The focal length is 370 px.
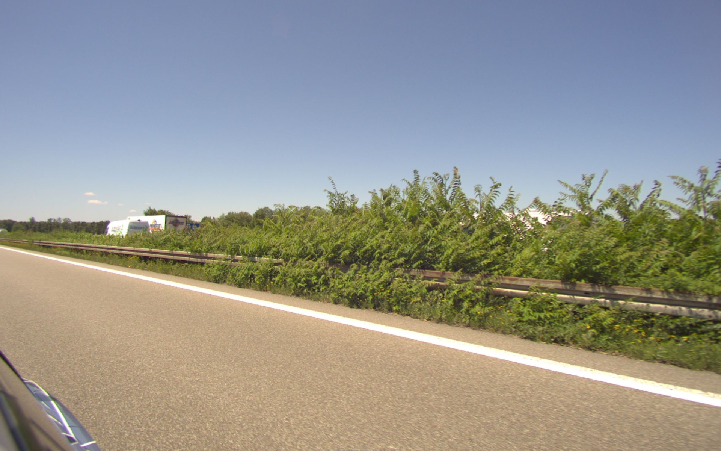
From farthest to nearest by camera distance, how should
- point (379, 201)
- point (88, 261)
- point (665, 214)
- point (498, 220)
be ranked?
point (88, 261) > point (379, 201) > point (498, 220) > point (665, 214)

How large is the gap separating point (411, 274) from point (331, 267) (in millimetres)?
2080

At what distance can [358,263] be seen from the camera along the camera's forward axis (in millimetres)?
7951

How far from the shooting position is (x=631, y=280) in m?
4.76

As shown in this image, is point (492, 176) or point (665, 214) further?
point (492, 176)

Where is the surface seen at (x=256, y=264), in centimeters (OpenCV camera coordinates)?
(-239, 93, 907)

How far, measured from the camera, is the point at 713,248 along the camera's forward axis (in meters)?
5.12

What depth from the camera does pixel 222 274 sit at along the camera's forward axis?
10.6 m

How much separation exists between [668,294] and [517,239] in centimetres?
211

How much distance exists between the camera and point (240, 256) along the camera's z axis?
1059 cm

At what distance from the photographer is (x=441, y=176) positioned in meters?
8.27

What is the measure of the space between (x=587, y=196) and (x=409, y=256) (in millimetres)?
3305

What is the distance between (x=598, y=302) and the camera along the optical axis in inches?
189

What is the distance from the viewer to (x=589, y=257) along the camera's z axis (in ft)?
16.7

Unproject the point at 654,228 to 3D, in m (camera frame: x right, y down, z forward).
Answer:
(4.20, 0.06, 5.25)

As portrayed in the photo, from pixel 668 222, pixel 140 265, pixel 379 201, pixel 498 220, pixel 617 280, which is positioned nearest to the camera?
pixel 617 280

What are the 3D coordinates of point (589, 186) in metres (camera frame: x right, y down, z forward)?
(3.89, -0.60, 6.23)

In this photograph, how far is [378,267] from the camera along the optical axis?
7179 mm

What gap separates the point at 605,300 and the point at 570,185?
2.81 metres

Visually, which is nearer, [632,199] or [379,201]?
[632,199]

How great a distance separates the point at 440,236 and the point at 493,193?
122 cm

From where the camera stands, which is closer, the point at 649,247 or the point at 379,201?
the point at 649,247

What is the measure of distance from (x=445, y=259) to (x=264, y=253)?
16.9ft
